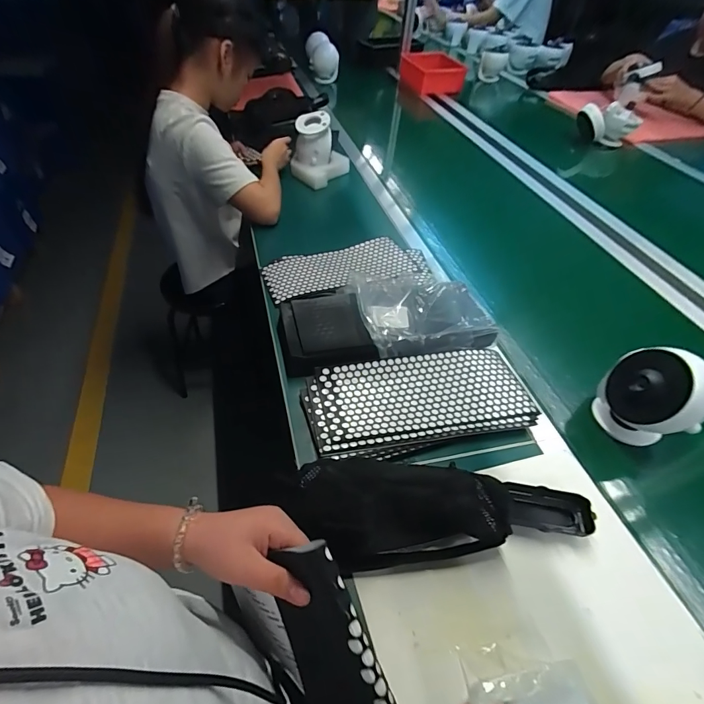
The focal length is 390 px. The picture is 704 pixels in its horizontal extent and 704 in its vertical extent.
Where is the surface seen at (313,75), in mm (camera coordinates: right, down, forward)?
(-188, -1210, 1842)

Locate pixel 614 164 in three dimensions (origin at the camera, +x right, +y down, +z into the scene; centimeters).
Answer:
(88.4, -62.7, 149.6)

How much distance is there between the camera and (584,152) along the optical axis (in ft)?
4.785

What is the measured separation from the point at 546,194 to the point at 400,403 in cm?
92.2

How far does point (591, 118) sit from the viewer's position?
1.408 metres

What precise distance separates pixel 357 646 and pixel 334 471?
19.6cm

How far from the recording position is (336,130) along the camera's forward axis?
1407mm

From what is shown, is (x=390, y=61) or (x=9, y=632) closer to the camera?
(x=9, y=632)

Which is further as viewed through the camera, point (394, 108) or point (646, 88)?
point (394, 108)

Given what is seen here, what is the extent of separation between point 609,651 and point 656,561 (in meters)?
0.138

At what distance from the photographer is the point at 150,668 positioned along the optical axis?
0.575 ft

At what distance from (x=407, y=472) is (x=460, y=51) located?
250.2 centimetres

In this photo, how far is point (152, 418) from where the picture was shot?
1.428 metres

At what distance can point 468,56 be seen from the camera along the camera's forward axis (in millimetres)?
2146

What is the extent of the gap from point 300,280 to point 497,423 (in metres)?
0.462

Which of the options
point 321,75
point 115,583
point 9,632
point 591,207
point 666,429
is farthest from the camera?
point 321,75

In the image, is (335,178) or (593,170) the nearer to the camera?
(335,178)

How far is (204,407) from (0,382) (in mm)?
807

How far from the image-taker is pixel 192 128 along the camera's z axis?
88.9 cm

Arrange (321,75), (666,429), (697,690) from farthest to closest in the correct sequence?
(321,75) > (666,429) > (697,690)

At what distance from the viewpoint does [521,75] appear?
6.509 feet

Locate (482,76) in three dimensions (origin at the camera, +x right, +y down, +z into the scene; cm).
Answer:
(55.5, -119.2, 189.6)

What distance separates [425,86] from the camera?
5.327ft
